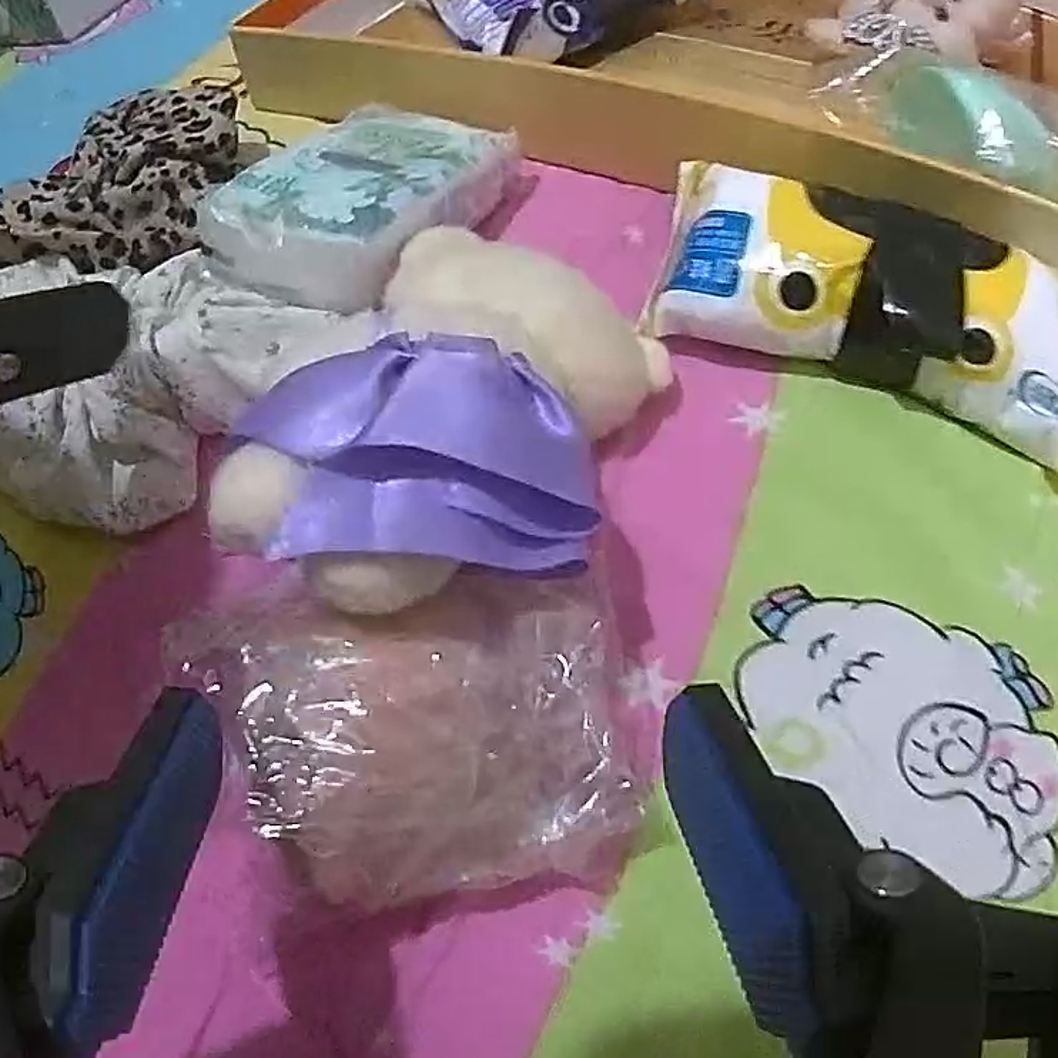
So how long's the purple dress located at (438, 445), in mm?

55

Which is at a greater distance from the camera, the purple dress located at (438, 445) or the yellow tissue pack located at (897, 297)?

yellow tissue pack

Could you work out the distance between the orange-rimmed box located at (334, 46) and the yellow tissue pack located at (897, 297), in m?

0.181

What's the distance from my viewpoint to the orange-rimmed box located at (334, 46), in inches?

9.7

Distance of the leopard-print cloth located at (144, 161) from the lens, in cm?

23.4

